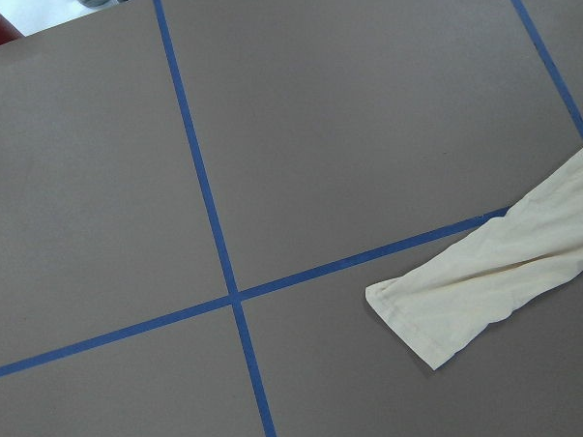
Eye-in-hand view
Operator: Let me know the depth of the point at 239,162. In inches, please. Just the number.
Robot: 19.6
Operator: Are the camera and the point at 259,135 separated by more than 11 inches? Return a boolean.
Robot: true
Operator: What is the distance between the camera and the point at 102,387? In inches, please. Just the number.
Robot: 17.9
Operator: What's the camera depth reading for the point at 286,58? In inches, please. Just the number.
Robot: 20.6
Operator: how far away is the point at 259,135 from the point at 16,197
In inches, please. Just the number.
Robot: 11.4
Operator: From the viewpoint of this shot, is the point at 300,286 under 43 inches away? Return a boolean.
Robot: true
